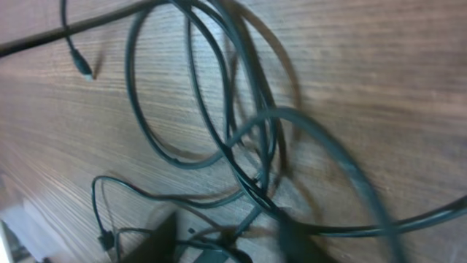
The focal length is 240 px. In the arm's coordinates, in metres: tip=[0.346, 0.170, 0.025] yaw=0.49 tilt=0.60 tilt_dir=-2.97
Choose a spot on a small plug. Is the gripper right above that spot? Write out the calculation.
Small plug: at (80, 61)
Spot straight below the gripper: (267, 184)
Error right in the image: about -0.180 m
Error up in the image: about 0.064 m
Image right, in the arm's axes = (cos(yaw), sin(yaw)) = (cos(0.49), sin(0.49)) = (0.882, 0.471)
Image up, in the arm's axes = (-sin(yaw), cos(yaw)) = (-0.471, 0.882)
Move = error right * image right + error up * image up = -0.180 * (0.882, 0.471) + 0.064 * (-0.471, 0.882) = (-0.189, -0.028) m
Goal = tip + move = (0.346, 0.170) + (-0.189, -0.028) = (0.157, 0.142) m
Length of the move = sqrt((-0.189)^2 + (-0.028)^2) = 0.191 m
Lined up (within 0.02 m)? 0.191 >= 0.02, so no
